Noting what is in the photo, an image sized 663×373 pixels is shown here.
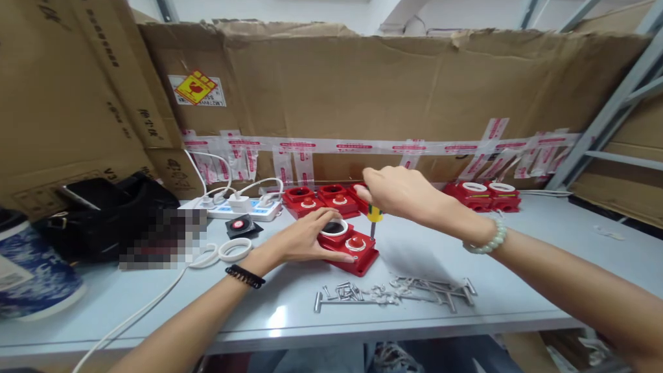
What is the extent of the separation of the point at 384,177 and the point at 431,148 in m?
0.330

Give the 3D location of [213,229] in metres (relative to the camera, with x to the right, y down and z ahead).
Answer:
(-0.267, 0.129, 0.484)

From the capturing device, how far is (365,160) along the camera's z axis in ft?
1.676

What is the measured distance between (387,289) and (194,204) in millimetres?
476

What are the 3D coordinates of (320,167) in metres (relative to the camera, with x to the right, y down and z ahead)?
(-0.026, -0.063, 0.518)

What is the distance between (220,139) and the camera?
19.54 inches

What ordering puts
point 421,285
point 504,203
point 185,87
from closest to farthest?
point 421,285 < point 185,87 < point 504,203

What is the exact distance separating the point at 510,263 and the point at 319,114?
1.414 ft

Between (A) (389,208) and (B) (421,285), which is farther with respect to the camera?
(B) (421,285)

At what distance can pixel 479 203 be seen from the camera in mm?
494

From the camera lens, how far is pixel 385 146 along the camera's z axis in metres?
0.475

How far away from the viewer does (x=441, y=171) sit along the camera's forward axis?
0.541 m

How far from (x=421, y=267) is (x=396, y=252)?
5.1cm

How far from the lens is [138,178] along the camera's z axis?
45.3 centimetres

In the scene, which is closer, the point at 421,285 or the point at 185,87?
the point at 421,285

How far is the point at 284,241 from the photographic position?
29.8cm

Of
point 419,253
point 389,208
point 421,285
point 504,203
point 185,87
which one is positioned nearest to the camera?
point 389,208

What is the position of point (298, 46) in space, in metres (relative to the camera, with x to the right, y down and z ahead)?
(-0.057, -0.327, 0.357)

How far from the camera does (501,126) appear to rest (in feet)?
1.495

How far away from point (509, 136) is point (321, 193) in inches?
19.53

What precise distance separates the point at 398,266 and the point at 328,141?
359mm

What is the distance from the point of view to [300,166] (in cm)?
52.4
